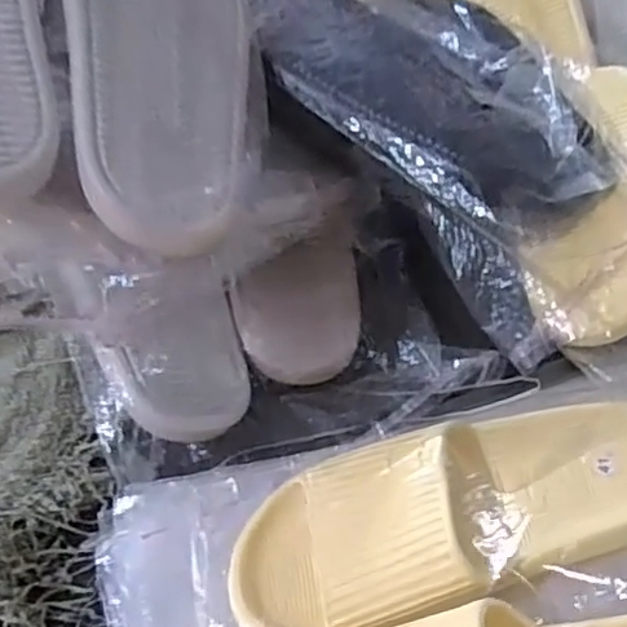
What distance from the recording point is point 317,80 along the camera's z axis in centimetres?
52.2

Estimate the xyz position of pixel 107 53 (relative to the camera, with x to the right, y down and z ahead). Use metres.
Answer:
(-0.102, -0.129, 0.450)

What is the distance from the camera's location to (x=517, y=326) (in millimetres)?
469

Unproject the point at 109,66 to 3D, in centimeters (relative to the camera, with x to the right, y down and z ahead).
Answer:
(-10.1, -12.2, 44.5)

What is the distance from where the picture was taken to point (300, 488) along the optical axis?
16.59 inches

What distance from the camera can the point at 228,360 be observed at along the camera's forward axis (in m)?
0.513

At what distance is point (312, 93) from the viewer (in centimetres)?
51.8

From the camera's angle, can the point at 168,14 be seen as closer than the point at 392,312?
Yes

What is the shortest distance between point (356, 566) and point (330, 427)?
0.399 feet

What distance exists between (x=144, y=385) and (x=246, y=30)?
0.232 metres

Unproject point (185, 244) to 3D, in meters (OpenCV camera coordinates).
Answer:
(-0.063, -0.031, 0.422)

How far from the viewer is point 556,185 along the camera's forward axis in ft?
1.573

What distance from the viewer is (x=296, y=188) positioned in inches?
20.30

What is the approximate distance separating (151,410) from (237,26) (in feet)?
0.798

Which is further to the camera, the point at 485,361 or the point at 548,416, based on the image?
the point at 485,361

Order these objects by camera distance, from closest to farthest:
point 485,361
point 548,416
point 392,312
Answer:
1. point 548,416
2. point 485,361
3. point 392,312

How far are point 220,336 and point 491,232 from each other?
189mm

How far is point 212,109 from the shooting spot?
0.464 meters

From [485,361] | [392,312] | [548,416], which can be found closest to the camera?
[548,416]

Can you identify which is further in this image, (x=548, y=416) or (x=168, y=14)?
(x=168, y=14)

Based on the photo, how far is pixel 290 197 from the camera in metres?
0.512

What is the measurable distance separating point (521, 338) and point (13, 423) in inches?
13.36

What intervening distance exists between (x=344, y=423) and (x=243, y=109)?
19.3cm
